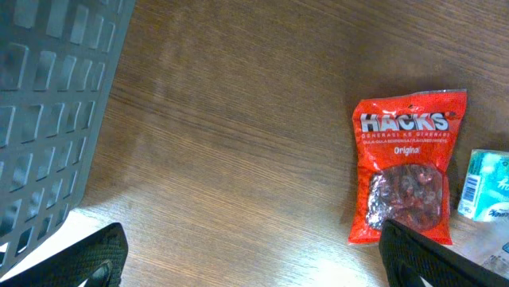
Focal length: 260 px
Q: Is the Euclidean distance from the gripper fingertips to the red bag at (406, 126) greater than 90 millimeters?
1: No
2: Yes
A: 2
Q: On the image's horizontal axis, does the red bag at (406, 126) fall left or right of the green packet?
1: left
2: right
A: 1
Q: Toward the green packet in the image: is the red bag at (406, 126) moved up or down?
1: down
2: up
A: 1
